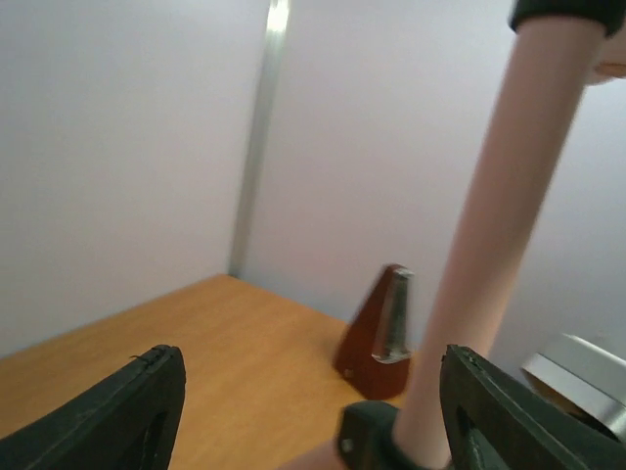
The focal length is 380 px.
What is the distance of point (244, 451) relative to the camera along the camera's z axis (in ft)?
1.457

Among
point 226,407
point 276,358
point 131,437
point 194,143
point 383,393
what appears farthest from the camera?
point 194,143

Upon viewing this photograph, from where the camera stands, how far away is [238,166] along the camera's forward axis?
88.1cm

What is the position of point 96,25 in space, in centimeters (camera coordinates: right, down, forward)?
(-28.3, -27.3, 50.2)

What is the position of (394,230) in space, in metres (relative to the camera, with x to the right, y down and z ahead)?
(0.174, -0.003, 0.787)

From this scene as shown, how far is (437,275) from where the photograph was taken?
76.2 centimetres

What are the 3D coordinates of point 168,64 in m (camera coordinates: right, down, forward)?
(-0.232, -0.276, 0.624)

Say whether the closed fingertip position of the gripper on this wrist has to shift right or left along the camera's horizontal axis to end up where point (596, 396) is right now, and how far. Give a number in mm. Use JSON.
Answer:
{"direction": "right", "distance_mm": 106}

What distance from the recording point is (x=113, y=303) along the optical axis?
663mm

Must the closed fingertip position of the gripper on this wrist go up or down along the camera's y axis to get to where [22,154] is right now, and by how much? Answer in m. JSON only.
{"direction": "up", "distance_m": 0.130}

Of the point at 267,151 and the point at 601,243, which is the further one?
the point at 267,151

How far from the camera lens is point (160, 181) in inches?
26.83

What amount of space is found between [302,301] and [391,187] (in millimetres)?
334

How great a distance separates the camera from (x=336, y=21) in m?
0.771

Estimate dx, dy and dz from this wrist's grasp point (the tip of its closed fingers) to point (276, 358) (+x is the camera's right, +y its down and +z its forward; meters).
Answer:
(-0.056, 0.177, 0.541)

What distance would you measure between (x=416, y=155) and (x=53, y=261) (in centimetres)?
64.2

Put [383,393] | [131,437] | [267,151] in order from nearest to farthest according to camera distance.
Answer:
1. [131,437]
2. [383,393]
3. [267,151]

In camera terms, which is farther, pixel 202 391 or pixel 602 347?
pixel 602 347

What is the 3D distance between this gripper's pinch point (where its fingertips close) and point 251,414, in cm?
46.4

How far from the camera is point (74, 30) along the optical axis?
1.575ft

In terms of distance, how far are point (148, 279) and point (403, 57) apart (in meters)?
0.646

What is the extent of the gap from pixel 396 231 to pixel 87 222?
55.6 centimetres

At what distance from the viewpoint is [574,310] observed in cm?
67.4

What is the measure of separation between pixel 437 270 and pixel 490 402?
72.8cm

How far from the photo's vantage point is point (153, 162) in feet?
2.143

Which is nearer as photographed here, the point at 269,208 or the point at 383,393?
the point at 383,393

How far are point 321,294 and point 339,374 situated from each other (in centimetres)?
26.3
